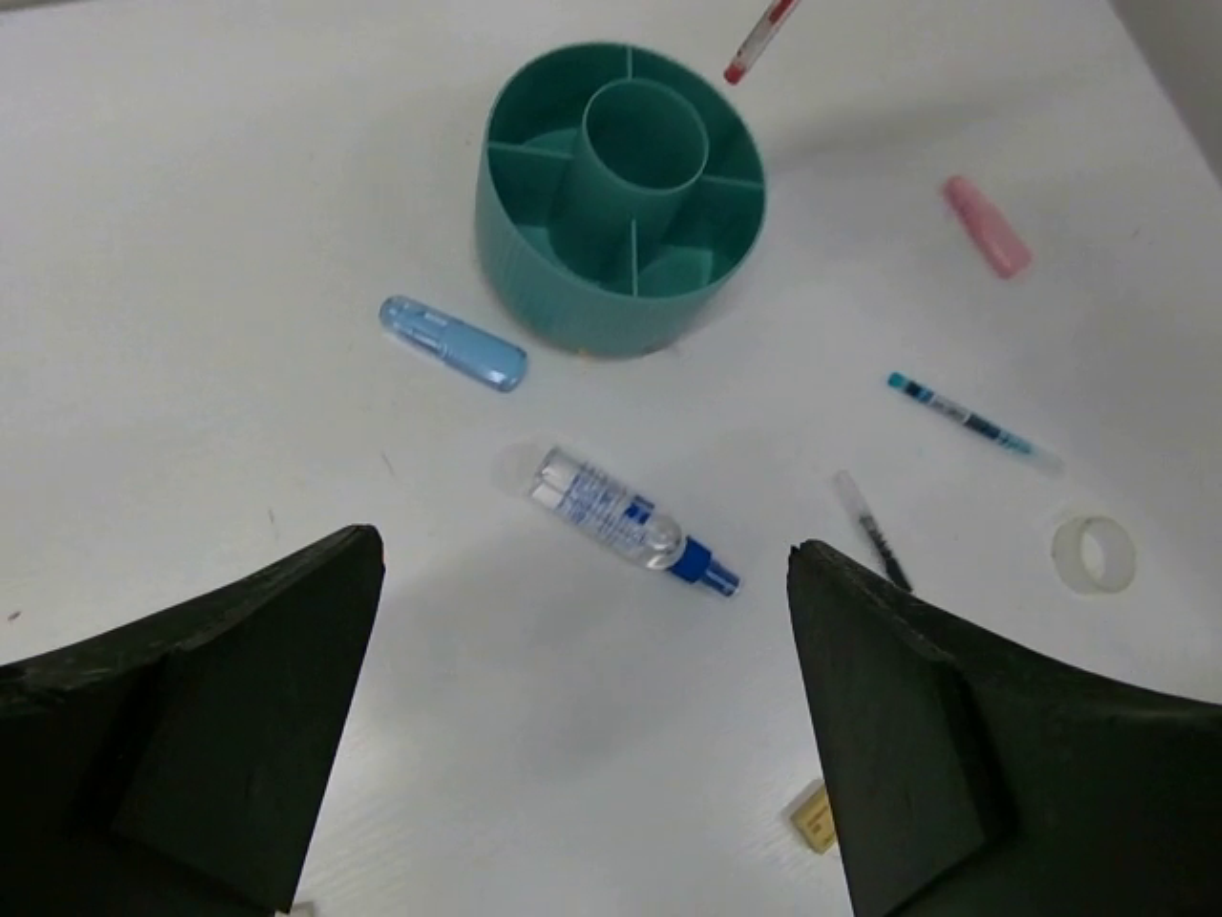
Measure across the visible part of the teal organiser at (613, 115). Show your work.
Actual span: about 16.4 cm
Edge pixels: (592, 354), (647, 52)
Span in the image = sqrt((647 - 592)^2 + (354 - 52)^2) = 307 px
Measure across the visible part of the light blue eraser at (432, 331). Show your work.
Actual span: about 8.6 cm
Edge pixels: (382, 306), (522, 376)
Span in the image = sqrt((522 - 382)^2 + (376 - 306)^2) = 157 px
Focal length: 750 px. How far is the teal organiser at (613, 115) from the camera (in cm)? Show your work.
Depth = focal length * actual span / span in the image = 750 * 16.4 / 307 = 40.1 cm
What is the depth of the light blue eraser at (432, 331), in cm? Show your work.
Depth = focal length * actual span / span in the image = 750 * 8.6 / 157 = 41.1 cm
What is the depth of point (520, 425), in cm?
42.8
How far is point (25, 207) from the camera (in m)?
0.387
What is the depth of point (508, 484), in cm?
41.8
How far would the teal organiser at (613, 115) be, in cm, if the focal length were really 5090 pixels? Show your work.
Depth = focal length * actual span / span in the image = 5090 * 16.4 / 307 = 271.9 cm
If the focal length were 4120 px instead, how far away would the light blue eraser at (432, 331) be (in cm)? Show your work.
Depth = focal length * actual span / span in the image = 4120 * 8.6 / 157 = 225.7 cm
